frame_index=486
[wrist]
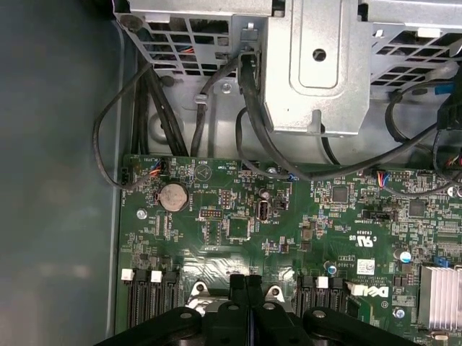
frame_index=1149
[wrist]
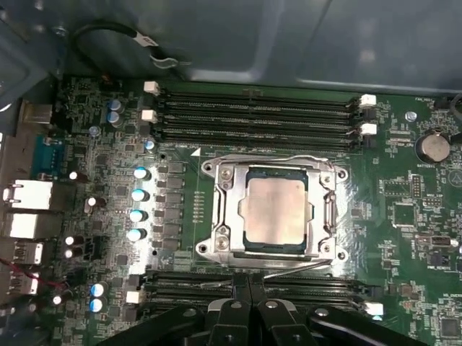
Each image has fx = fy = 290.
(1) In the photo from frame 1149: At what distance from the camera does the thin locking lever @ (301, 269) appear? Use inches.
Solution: Estimated at 7 inches.
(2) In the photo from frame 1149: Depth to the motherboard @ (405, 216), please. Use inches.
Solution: 8 inches.
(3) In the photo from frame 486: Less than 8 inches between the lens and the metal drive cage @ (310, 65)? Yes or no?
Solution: yes
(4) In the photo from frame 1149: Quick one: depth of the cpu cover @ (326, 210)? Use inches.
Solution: I'd say 8 inches.
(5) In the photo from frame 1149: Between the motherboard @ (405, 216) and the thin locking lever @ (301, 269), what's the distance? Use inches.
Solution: Somewhere around 3 inches.
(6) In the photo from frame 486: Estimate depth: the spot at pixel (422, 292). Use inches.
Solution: Roughly 8 inches from the viewpoint.
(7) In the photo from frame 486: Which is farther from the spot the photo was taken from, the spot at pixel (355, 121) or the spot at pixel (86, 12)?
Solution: That would be the spot at pixel (86, 12).
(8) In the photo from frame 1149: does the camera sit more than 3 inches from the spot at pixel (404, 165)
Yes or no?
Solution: yes
